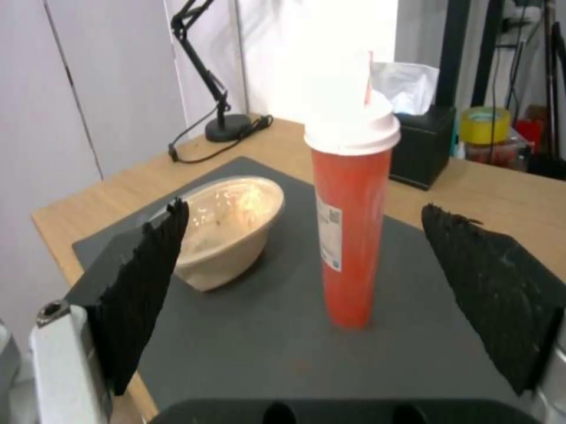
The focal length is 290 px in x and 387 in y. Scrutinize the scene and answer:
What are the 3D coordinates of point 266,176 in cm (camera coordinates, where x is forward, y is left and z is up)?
(64.6, 3.7, 6.2)

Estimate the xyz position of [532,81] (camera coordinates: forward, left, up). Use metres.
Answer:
(2.087, -1.831, 0.729)

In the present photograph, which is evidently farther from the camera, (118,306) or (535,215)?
(535,215)

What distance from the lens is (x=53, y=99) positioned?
91.3cm

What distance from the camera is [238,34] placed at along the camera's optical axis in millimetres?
957

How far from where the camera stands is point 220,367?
31.8 centimetres

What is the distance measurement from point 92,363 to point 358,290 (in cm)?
27.4

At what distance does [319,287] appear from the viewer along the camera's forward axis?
38.7cm

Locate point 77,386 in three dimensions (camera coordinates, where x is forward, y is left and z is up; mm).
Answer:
(57, 41, -26)

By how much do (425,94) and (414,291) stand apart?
0.33 m

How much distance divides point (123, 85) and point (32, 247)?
51.7 centimetres

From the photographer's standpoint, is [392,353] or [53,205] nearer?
[392,353]

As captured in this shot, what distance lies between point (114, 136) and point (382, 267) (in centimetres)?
105.9

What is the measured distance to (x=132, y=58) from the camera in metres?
1.07

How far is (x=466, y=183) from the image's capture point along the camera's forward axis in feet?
1.80

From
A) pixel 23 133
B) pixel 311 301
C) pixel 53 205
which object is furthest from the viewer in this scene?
pixel 23 133

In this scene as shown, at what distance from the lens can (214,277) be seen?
37.7 cm

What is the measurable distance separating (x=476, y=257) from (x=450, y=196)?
49.6 cm

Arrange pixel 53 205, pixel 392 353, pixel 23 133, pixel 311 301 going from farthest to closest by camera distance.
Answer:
pixel 23 133, pixel 53 205, pixel 311 301, pixel 392 353

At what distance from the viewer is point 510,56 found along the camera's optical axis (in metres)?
1.35

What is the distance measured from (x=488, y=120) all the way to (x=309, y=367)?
770 mm

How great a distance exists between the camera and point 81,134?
0.99 meters

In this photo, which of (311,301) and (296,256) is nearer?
(311,301)
